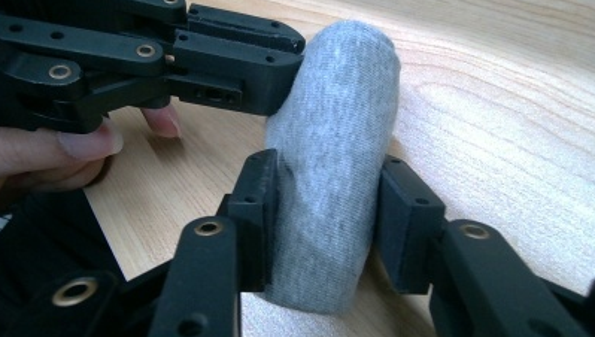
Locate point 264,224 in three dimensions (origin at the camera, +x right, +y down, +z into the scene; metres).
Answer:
(-0.007, 0.012, 0.070)

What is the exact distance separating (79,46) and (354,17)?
0.120 meters

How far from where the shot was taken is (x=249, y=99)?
0.106 meters

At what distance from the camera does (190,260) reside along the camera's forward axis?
0.183 ft

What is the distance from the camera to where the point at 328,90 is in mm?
81

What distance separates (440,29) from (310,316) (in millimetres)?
125

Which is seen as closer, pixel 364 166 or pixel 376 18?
pixel 364 166

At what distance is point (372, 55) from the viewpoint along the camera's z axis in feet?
0.269

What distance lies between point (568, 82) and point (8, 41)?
0.167 meters

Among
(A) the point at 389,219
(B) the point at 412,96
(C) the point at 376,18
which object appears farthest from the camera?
(C) the point at 376,18

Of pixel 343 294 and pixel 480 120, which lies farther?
pixel 480 120

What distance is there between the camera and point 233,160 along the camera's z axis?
0.475ft

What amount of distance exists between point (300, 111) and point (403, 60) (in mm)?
73

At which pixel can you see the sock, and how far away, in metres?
[331,123], 0.080 metres

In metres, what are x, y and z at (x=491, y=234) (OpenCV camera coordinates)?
(0.038, 0.013, 0.063)

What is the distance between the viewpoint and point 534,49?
0.117 m

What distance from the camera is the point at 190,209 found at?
14.0cm

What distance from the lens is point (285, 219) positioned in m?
0.080
